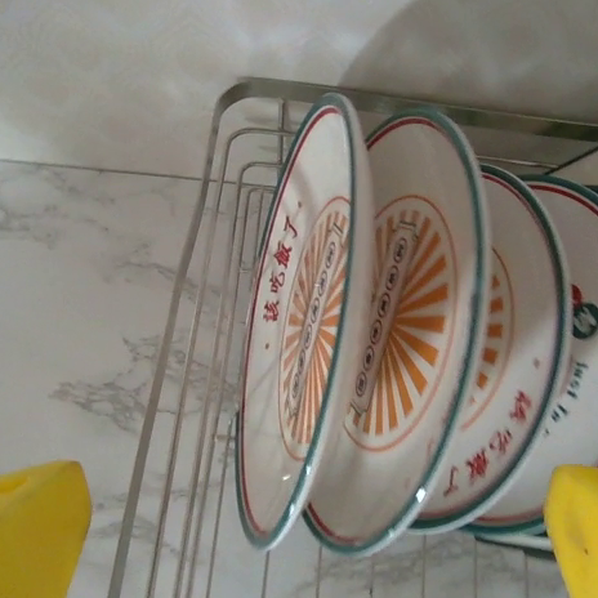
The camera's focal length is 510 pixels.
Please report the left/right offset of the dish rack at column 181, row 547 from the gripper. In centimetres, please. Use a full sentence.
With respect to the gripper tips, the lateral displacement of the dish rack at column 181, row 547 is 8.2 cm left.
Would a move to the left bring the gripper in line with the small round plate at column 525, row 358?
no
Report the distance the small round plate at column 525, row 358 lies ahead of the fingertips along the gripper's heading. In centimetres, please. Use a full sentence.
To be level with the small round plate at column 525, row 358, the gripper must still advance 10.5 cm.
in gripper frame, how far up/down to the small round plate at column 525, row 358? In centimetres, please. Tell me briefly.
Move 3.7 cm down.
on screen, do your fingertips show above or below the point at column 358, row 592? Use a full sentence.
In the photo, the fingertips are above the point at column 358, row 592.
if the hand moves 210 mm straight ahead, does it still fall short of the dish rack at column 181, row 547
no
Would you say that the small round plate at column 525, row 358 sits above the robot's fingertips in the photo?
Yes.
